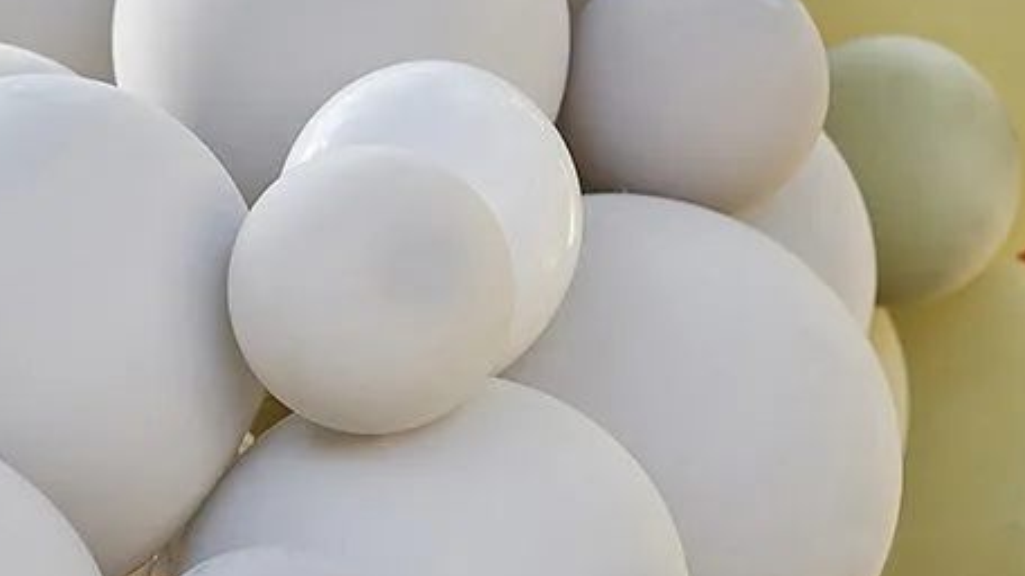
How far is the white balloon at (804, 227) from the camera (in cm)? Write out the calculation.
Edges: (745, 214), (868, 325)
Physical span ≈ 8.6 cm
Span in pixels = √((868 − 745)² + (325 − 214)²) = 166 px
Focal length ≈ 7080 px
Depth = focal length × physical span / span in pixels = 7080 × 8.6 / 166 = 366.8 cm
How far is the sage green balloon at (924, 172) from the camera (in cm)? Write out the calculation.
Edges: (889, 35), (964, 285)
Physical span ≈ 14.0 cm
Span in pixels = √((964 − 889)² + (285 − 35)²) = 261 px
Depth = focal length × physical span / span in pixels = 7080 × 14.0 / 261 = 379.8 cm
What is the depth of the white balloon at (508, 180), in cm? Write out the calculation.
Edges: (336, 93), (565, 296)
Physical span ≈ 14.1 cm
Span in pixels = √((565 − 336)² + (296 − 93)²) = 306 px
Depth = focal length × physical span / span in pixels = 7080 × 14.1 / 306 = 326.2 cm
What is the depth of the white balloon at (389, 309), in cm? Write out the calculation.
Edges: (369, 147), (369, 437)
Physical span ≈ 13.0 cm
Span in pixels = 437 − 147 = 290 px
Depth = focal length × physical span / span in pixels = 7080 × 13.0 / 290 = 317.4 cm
